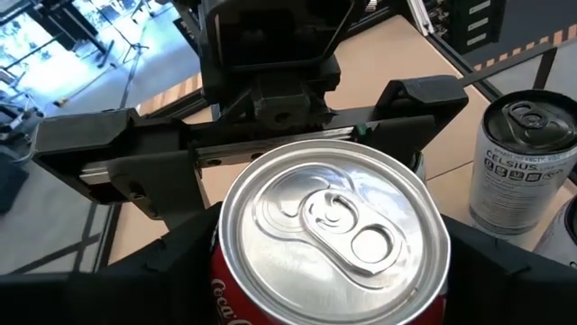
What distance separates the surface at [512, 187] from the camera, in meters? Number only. 0.21
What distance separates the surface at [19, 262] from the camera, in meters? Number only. 2.31
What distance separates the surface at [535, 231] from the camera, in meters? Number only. 0.29
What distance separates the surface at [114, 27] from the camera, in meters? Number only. 4.19
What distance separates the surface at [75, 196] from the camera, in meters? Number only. 2.60
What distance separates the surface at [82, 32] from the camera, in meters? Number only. 4.06
